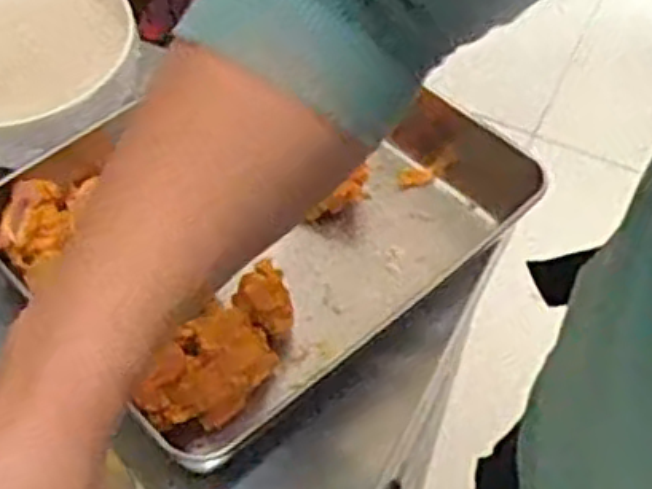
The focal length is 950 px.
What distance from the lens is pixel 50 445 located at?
0.342m

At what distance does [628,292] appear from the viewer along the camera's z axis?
1.055 feet

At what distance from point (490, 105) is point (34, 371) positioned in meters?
0.335

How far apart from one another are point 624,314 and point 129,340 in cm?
17.2

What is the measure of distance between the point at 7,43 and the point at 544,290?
1.368ft

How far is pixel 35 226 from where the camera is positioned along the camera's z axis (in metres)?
0.583

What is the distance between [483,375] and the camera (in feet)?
2.858

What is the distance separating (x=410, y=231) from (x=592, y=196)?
152mm

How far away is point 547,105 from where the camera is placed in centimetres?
51.1

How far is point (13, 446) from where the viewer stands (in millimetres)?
339

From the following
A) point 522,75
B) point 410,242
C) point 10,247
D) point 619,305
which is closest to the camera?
point 619,305

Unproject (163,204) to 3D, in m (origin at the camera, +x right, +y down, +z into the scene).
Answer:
(-0.060, -0.015, 0.347)

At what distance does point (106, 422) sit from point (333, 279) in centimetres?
28.9

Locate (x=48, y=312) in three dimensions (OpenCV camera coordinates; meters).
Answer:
(-0.104, 0.026, 0.349)

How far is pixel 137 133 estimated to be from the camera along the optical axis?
0.363 meters

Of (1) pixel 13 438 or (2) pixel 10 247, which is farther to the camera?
(2) pixel 10 247

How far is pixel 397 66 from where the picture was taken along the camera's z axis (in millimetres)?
345

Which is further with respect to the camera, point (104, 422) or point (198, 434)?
point (198, 434)

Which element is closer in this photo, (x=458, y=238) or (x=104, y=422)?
(x=104, y=422)

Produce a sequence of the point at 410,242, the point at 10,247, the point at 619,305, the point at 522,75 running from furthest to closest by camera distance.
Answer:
1. the point at 410,242
2. the point at 10,247
3. the point at 522,75
4. the point at 619,305

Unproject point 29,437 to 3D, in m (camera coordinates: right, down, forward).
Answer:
(-0.108, 0.071, 0.340)

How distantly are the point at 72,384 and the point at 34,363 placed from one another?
0.055ft

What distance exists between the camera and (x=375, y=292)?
2.046 ft
